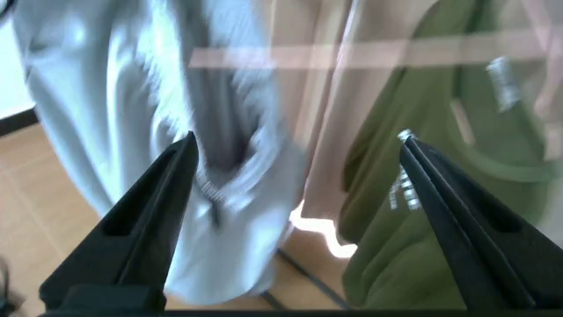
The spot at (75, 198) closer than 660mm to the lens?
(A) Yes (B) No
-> B
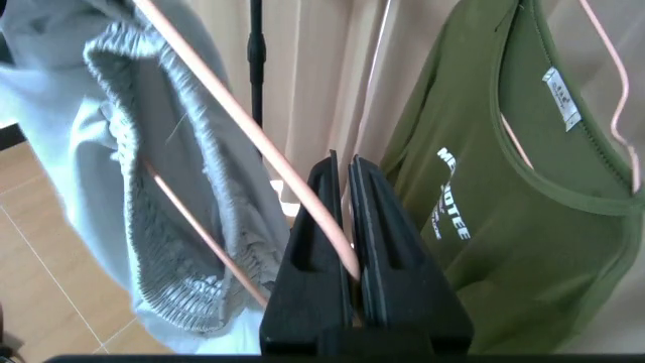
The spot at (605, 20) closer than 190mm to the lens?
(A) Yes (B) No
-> B
